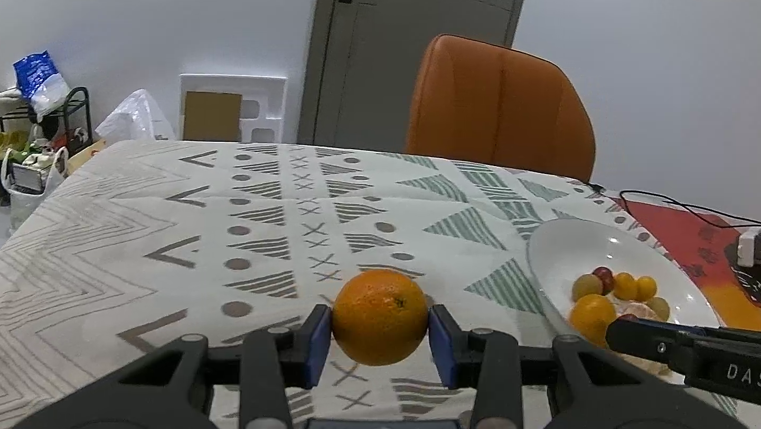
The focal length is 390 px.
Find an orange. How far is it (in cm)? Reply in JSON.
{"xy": [378, 309], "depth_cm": 13.3}
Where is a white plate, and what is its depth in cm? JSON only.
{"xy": [565, 249], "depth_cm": 33.2}
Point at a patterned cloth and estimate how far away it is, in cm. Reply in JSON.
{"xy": [163, 240], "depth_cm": 27.2}
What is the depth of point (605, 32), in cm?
105.9
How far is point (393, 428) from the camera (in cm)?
6.0
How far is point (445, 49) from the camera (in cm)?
68.9
